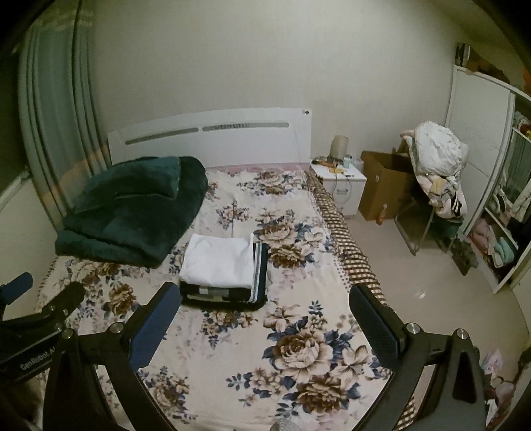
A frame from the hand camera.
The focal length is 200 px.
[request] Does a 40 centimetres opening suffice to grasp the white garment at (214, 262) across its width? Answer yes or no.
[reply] yes
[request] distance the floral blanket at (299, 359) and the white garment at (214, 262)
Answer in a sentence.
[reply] The actual distance between the floral blanket at (299, 359) and the white garment at (214, 262) is close to 43.3 centimetres.
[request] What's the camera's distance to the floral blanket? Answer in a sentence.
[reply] The scene depth at the floral blanket is 55.0 centimetres.
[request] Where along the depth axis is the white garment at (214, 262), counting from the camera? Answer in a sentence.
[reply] Looking through the camera, the white garment at (214, 262) is about 66.1 centimetres away.
